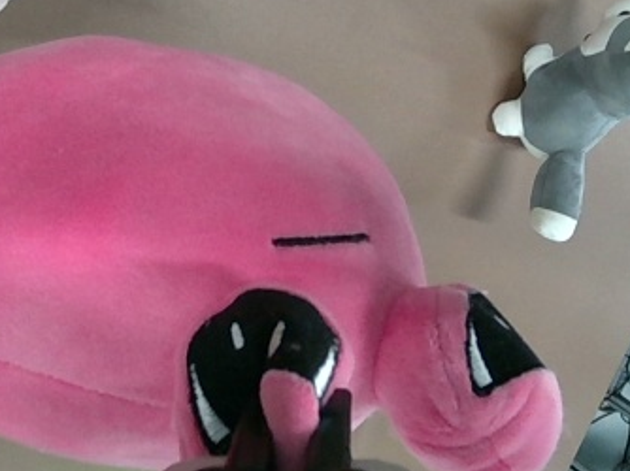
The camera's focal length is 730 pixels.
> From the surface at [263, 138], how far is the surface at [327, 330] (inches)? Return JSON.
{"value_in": 2.9}
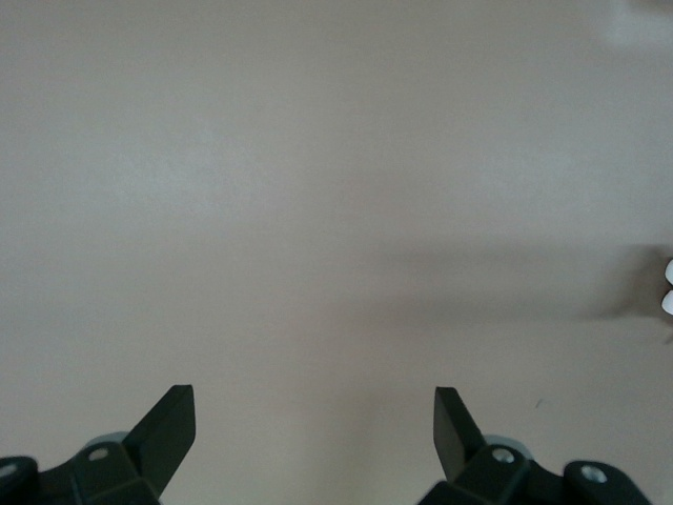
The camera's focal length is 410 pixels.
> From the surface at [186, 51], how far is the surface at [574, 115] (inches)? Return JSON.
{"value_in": 23.2}
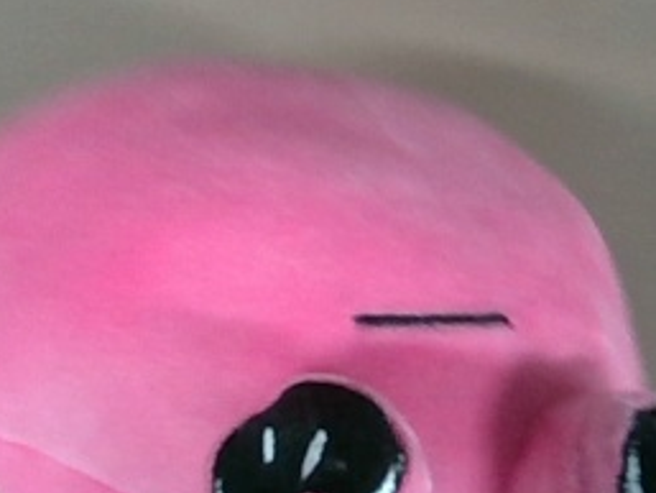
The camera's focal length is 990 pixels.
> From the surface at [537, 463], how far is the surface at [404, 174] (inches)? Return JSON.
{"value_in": 3.0}
